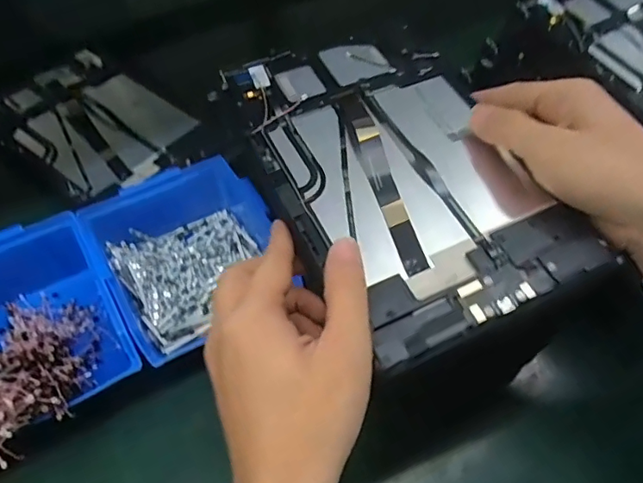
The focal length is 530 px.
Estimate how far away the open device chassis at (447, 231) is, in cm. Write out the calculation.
Edge pixels: (266, 57), (502, 326)
Actual size ≈ 22.3 cm
Apparent size = √((502 - 266)² + (326 - 57)²) = 358 px
Depth = focal length × actual size / apparent size = 530 × 22.3 / 358 = 33.0 cm
